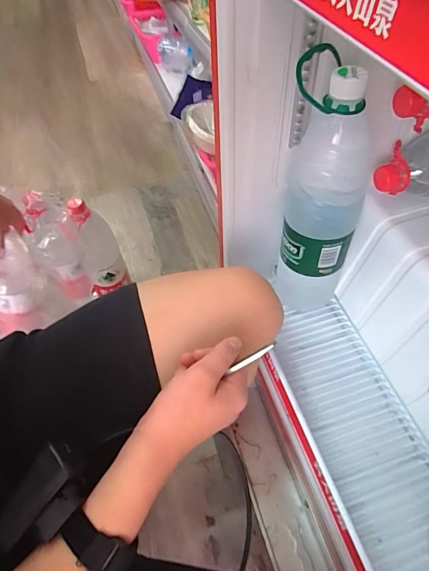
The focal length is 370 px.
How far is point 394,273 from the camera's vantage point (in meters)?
0.464

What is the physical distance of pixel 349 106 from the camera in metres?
0.334

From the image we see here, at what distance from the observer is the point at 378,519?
1.316 feet

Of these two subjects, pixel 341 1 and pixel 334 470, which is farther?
pixel 334 470

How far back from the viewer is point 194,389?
1.015ft

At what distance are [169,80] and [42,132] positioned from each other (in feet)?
1.633

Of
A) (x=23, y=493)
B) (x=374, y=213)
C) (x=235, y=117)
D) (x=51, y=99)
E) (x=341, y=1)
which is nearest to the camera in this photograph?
(x=341, y=1)

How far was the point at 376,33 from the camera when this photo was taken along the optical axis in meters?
0.186

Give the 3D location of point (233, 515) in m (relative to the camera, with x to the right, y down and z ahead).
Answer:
(0.033, 0.395, 0.631)

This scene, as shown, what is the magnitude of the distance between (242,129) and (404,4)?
273 mm

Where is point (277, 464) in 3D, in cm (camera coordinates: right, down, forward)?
(8.6, 24.5, 50.4)

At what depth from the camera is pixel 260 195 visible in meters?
0.504

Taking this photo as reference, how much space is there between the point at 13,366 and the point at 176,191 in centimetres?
81.2

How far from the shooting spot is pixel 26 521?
10.37 inches

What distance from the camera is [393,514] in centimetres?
40.4

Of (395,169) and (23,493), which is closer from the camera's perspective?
(23,493)

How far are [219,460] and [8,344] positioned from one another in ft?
1.451

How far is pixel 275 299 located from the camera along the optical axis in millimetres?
422

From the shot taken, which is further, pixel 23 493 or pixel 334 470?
pixel 334 470

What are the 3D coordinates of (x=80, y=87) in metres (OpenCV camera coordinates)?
(-0.563, -0.836, 1.550)

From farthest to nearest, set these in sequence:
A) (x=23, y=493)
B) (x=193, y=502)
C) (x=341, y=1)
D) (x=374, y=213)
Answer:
(x=193, y=502) > (x=374, y=213) > (x=23, y=493) > (x=341, y=1)

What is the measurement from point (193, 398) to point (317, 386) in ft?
0.815

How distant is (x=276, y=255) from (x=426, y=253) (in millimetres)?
208
